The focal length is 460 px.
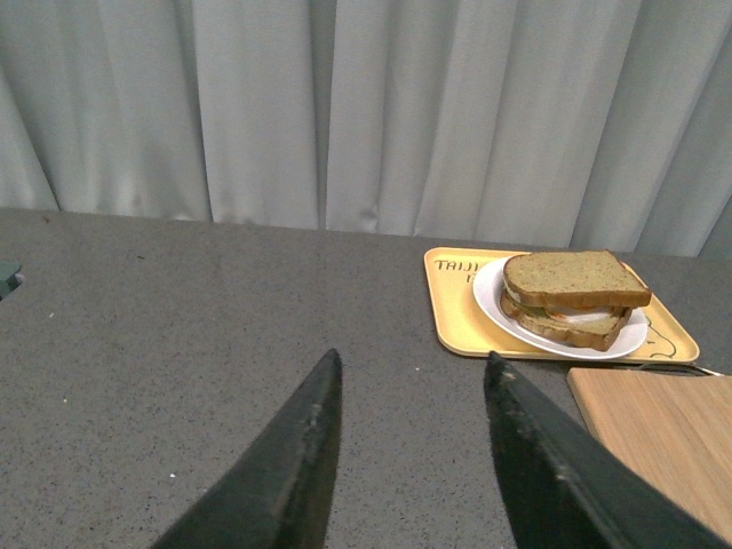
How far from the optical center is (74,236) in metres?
0.692

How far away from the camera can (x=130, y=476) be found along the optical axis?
14.48 inches

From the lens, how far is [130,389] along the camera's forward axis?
17.54 inches

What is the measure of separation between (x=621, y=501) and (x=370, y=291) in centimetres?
55.4

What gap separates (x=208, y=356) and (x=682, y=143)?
0.723m

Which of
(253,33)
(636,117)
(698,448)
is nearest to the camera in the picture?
(698,448)

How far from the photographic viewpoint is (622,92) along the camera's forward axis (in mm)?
636

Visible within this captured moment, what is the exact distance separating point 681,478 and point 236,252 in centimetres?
58.7

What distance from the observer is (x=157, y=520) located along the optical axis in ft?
1.113

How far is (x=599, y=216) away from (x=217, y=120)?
611 mm

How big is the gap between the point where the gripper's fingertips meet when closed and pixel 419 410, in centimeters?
35.7

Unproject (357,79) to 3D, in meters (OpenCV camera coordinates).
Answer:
(-0.011, -0.268, 0.605)

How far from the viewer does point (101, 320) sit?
1.739 ft

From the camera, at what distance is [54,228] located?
0.709m

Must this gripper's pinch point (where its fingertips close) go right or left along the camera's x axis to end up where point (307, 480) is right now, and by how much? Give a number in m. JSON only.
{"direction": "left", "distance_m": 0.019}

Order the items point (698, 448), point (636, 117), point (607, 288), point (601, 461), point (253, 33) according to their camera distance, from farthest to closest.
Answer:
point (636, 117)
point (253, 33)
point (607, 288)
point (698, 448)
point (601, 461)

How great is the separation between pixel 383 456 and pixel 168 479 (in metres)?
0.178

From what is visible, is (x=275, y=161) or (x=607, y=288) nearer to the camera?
(x=607, y=288)

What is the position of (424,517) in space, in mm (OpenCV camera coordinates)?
(46, 182, 351)

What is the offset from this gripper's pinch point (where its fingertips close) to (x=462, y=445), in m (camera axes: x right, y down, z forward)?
(0.077, 0.128, 0.305)

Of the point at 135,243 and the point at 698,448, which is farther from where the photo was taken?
the point at 135,243

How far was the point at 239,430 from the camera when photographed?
41.1 centimetres

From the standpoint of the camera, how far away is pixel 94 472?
36.9 cm

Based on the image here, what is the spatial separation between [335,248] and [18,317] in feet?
1.346

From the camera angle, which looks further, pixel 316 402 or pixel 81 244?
pixel 81 244

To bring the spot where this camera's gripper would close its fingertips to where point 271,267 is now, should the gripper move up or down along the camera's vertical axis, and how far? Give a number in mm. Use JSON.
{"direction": "up", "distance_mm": 39}

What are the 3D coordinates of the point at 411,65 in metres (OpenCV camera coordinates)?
(0.061, -0.286, 0.604)
